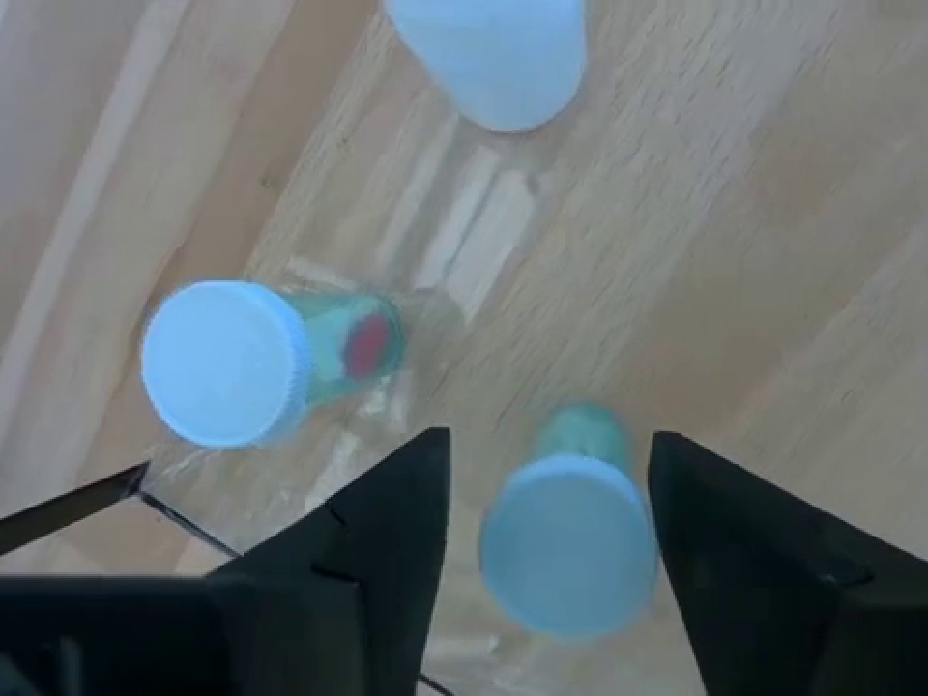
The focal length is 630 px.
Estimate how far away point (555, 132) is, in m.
0.146
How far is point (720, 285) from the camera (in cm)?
14.5
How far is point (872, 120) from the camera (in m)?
0.136
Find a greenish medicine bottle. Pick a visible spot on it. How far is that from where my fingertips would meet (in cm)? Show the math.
Where the fingertips would meet: pixel (555, 463), depth ≈ 11.0 cm
Greenish medicine bottle: pixel (567, 542), depth ≈ 9.1 cm
Ahead = object depth − fingertip depth = 9.1 − 11.0 = -1.9 cm
Right of the fingertips ≈ 0.0 cm
Down from the fingertips ≈ 0.8 cm
Distance = √(ahead² + right² + down²) = √((-1.9)² + 0.0² + 0.8²) = 2.1 cm
